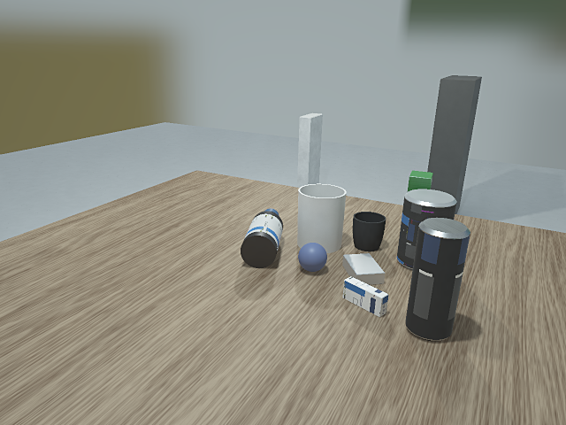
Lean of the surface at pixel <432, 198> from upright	89 degrees
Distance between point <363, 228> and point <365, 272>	106mm
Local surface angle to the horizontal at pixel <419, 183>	90 degrees
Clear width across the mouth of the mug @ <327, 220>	72mm
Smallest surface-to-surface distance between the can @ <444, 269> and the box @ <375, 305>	27mm
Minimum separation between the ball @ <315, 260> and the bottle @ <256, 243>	32mm
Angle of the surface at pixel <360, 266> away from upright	90 degrees
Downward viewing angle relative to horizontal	21 degrees
